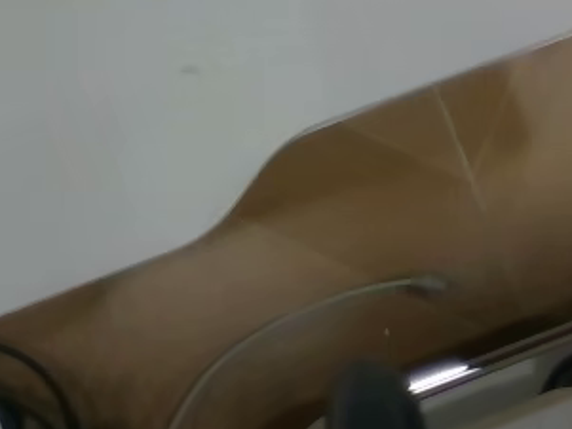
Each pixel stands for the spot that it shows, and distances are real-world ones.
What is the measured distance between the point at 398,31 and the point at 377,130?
86.5 cm

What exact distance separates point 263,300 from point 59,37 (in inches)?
33.56

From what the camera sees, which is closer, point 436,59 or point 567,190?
point 436,59

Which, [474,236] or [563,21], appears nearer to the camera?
[563,21]

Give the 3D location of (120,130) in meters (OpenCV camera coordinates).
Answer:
(-0.060, -0.031, 0.419)

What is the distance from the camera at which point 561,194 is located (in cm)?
133.9

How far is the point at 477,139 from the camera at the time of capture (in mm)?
1323

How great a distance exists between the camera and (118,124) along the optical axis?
41.9 centimetres

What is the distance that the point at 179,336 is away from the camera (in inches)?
48.49

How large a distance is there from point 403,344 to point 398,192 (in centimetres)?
16.6

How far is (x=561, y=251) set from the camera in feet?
4.382

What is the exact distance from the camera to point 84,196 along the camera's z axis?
416 mm

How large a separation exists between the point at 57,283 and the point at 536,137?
3.278ft

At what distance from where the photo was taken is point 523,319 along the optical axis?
4.339 feet

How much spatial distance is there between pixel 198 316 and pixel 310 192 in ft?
0.598

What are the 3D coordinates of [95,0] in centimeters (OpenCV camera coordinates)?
(-7.0, -7.9, 42.1)

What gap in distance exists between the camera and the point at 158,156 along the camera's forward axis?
420 mm

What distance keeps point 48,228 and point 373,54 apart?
0.136m

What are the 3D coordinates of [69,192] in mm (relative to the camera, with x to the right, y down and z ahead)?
(-78, -8, 415)

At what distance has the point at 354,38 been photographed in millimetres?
434

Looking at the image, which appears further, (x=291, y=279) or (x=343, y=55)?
(x=291, y=279)
